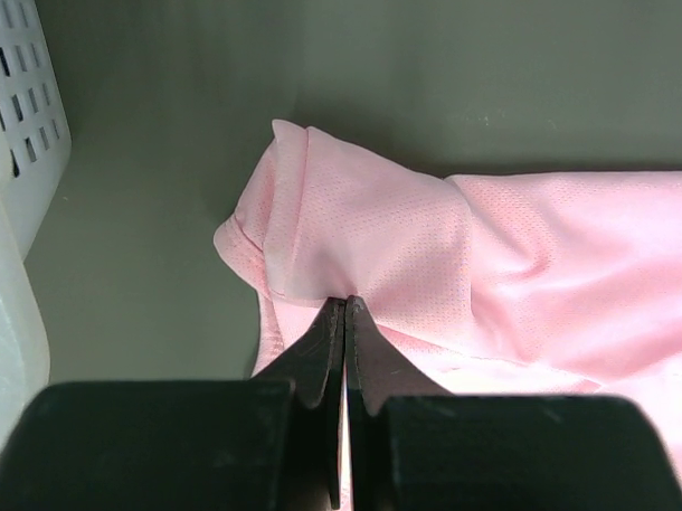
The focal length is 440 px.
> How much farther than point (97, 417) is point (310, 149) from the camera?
112mm.
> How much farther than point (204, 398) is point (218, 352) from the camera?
173mm.
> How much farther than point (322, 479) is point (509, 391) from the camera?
144mm.
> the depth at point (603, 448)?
31mm.
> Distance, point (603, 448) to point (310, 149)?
127mm.
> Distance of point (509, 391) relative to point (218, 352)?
139mm.
